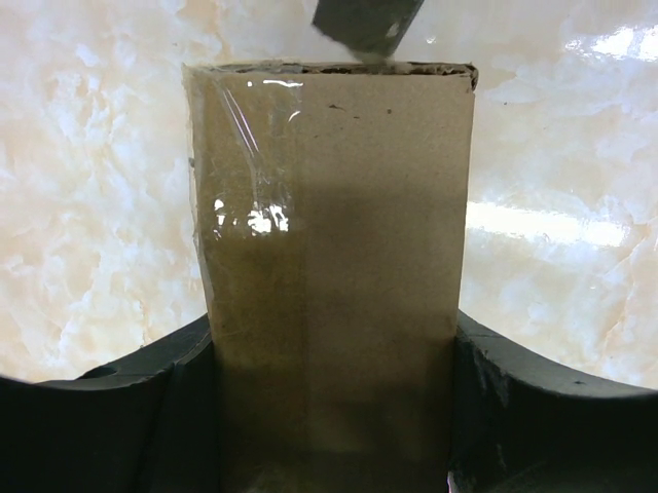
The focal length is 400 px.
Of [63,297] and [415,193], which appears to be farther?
[63,297]

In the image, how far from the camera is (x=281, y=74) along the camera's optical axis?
0.081m

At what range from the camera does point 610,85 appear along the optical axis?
0.166 metres

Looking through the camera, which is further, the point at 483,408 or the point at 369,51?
the point at 369,51

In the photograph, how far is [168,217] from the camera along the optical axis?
213 mm

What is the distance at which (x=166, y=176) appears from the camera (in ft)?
0.682

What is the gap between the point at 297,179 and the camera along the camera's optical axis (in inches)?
3.32

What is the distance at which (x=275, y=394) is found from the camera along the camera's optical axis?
9.4cm

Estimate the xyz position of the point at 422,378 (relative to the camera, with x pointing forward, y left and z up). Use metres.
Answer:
(0.095, -0.021, -0.031)

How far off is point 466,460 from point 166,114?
0.197 meters

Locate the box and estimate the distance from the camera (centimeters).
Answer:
[329,236], 8.7 centimeters

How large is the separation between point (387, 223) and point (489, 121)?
118 mm

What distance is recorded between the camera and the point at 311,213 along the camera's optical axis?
8.6 centimetres

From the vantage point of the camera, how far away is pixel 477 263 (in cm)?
19.0

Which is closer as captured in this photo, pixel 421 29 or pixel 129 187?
pixel 421 29

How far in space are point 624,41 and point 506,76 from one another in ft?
0.151

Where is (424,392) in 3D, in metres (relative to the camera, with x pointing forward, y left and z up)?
(0.096, -0.021, -0.035)

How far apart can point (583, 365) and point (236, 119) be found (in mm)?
196
